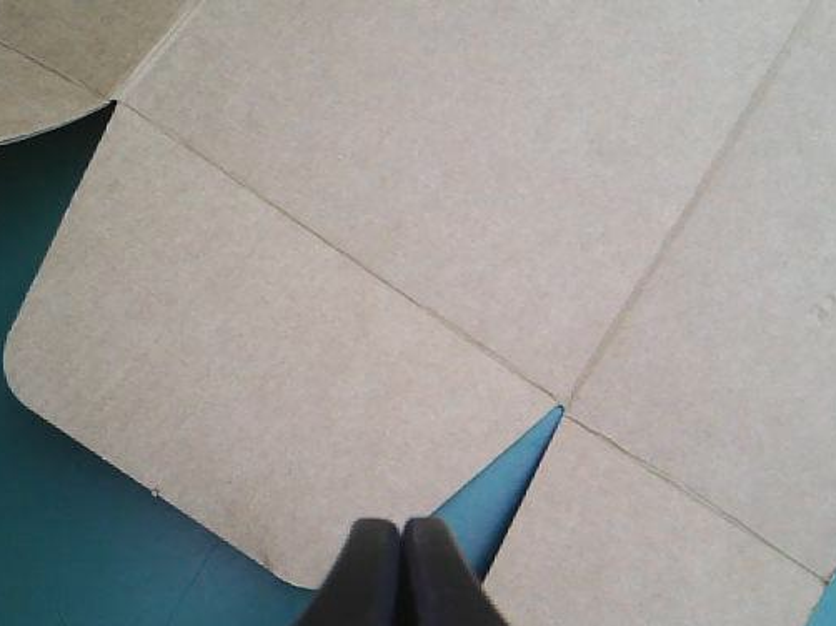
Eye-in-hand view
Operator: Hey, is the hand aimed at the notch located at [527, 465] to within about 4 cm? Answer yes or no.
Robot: no
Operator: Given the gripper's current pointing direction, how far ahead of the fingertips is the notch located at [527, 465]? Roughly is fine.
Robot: 12 cm
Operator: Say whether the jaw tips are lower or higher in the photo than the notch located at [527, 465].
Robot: lower
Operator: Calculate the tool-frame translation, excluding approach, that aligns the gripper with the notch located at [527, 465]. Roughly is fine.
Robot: right 4 cm, down 5 cm
